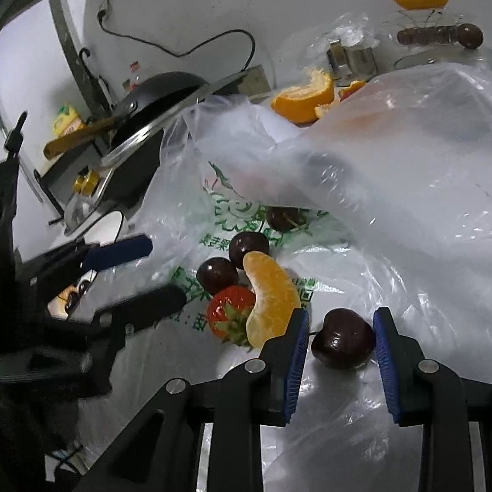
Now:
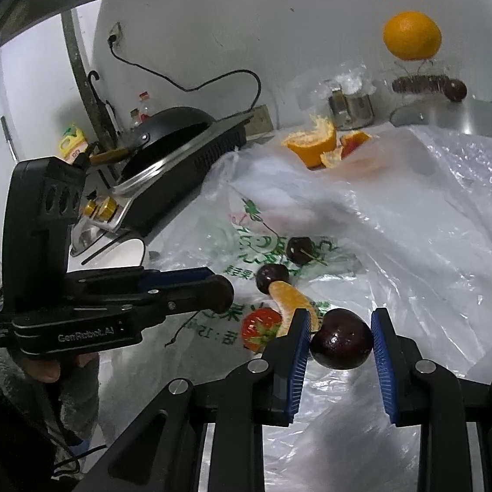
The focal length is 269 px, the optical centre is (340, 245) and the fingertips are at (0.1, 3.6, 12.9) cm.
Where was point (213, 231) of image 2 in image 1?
[184, 198]
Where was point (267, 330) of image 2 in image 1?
[238, 314]
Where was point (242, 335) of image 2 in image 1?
[209, 319]
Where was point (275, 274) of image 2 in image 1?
[251, 245]
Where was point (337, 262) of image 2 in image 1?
[326, 232]
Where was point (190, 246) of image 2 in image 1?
[163, 216]
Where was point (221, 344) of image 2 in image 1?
[191, 328]
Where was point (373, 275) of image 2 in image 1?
[368, 252]
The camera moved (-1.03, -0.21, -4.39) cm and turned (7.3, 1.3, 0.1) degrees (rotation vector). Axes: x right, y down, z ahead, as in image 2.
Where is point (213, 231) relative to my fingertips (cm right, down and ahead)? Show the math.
Match in image 1: (184, 198)
Lens distortion: too large to triangulate
Estimated depth ≈ 23.9 cm
Right of the camera ≈ -12.3 cm
Down from the camera ≈ -1.3 cm
Offset = (right, down, depth) - fingertips = (-12.3, -1.3, 23.9) - (0.1, 3.6, 12.9) = (-12.4, -4.9, 11.0) cm
Between the fingers? no
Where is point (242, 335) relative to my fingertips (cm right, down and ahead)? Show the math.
Match in image 1: (209, 319)
Lens distortion: too large to triangulate
Estimated depth ≈ 16.5 cm
Right of the camera ≈ -6.6 cm
Down from the camera ≈ 6.0 cm
Offset = (right, down, depth) - fingertips = (-6.6, 6.0, 16.5) - (0.1, 3.6, 12.9) = (-6.7, 2.4, 3.6) cm
Between the fingers? no
